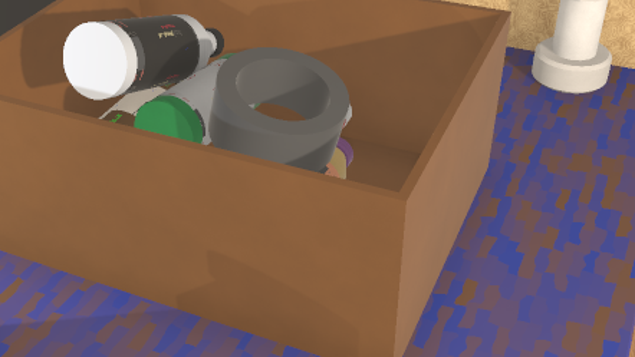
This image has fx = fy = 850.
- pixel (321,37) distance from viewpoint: 847 millimetres
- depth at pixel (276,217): 593 millimetres
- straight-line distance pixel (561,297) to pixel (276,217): 269 millimetres
